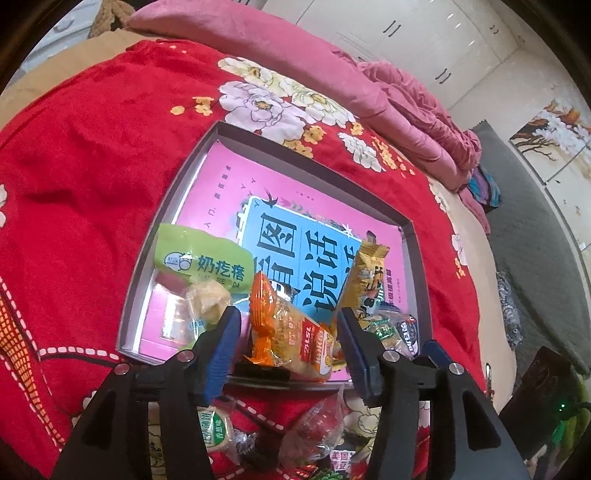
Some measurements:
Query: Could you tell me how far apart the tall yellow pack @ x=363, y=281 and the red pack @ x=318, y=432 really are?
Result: ~11.5 centimetres.
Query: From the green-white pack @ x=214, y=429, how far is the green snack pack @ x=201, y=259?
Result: ~11.4 centimetres.
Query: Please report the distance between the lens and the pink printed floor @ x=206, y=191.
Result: ~19.3 centimetres.
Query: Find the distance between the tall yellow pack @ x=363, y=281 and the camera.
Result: ~15.9 centimetres.
